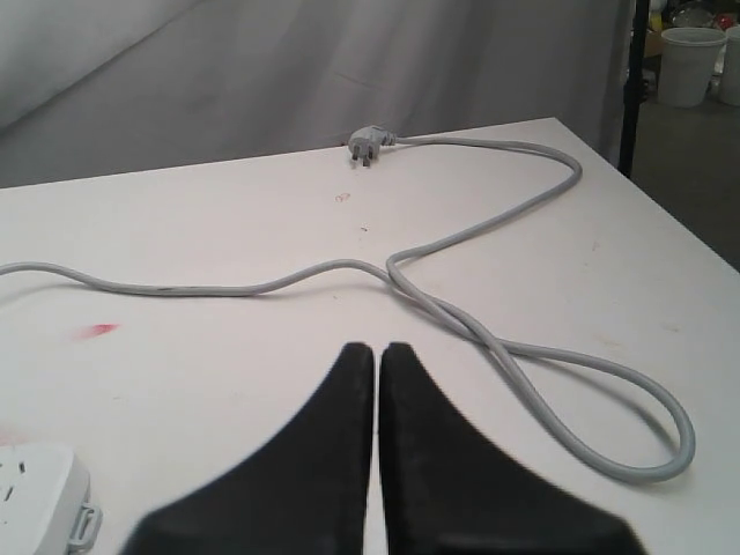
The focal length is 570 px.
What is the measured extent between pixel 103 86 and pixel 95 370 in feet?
1.958

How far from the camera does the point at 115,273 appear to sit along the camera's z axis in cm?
48.5

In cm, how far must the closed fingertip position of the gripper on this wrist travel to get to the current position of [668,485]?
23.9

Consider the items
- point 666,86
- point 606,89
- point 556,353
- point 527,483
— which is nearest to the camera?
point 527,483

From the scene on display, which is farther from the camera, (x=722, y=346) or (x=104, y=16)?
(x=104, y=16)

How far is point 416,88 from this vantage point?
0.942 meters

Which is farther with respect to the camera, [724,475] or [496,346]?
[496,346]

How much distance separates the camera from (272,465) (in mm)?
70

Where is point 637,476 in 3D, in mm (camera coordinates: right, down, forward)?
(134, 111, 287)

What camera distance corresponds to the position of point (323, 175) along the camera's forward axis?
61.5 centimetres

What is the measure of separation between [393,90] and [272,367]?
2.203ft

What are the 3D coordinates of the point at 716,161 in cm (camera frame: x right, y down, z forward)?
(121.2, -32.2, 200.8)

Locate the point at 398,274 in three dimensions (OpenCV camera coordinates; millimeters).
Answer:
(22, 16, 426)

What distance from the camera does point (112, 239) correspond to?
0.532 meters

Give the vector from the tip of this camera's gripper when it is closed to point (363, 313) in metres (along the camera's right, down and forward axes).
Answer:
(-0.005, 0.010, 0.295)

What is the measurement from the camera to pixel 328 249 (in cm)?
49.3

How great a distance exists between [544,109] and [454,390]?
0.768 metres

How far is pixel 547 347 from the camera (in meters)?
0.360

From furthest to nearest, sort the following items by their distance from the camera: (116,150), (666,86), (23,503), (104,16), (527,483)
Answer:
(666,86), (116,150), (104,16), (23,503), (527,483)

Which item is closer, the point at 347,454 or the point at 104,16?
the point at 347,454

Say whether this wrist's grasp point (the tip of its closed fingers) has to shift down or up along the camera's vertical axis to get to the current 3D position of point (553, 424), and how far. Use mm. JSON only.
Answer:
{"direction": "down", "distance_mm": 60}

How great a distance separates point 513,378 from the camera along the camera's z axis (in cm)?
34.3

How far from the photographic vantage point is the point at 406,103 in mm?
954

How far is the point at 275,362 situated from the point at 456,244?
18.8 cm

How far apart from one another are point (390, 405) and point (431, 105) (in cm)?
91.2

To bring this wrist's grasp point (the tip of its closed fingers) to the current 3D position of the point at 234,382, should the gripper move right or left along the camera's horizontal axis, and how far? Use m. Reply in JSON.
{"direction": "left", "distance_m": 0.088}

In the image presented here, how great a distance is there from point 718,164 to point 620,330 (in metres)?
1.950
